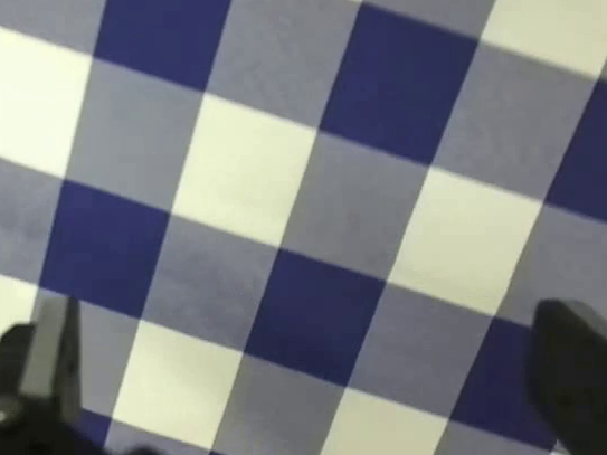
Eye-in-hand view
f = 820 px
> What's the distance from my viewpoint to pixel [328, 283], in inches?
Depth: 12.2 in.
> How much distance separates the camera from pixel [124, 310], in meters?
Maybe 0.306 m.
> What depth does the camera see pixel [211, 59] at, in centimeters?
28.1 cm, roughly.
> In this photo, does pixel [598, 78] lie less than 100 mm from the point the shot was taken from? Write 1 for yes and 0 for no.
0
